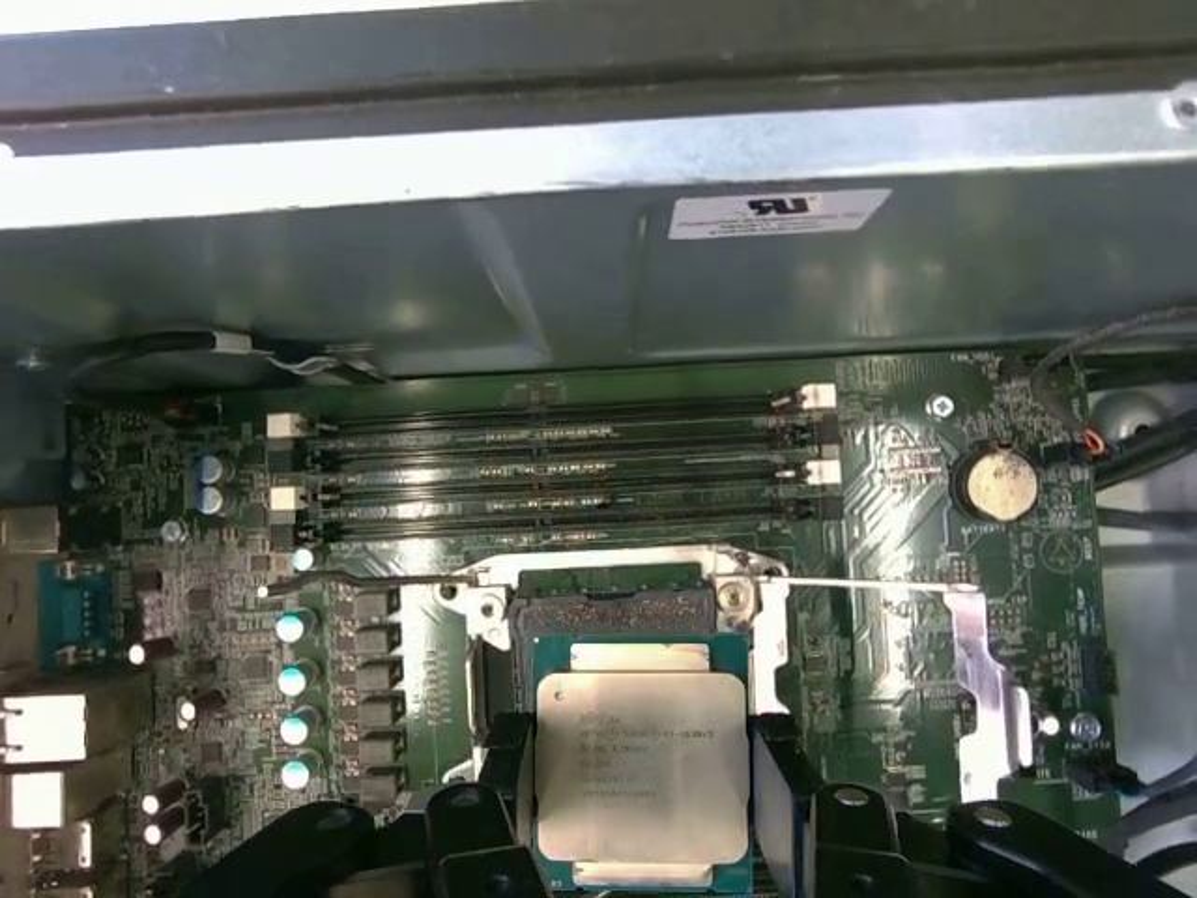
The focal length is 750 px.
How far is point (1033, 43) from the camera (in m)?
0.069
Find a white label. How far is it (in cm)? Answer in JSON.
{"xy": [842, 210], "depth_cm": 10.8}
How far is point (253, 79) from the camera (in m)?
0.070
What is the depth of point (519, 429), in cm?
21.8
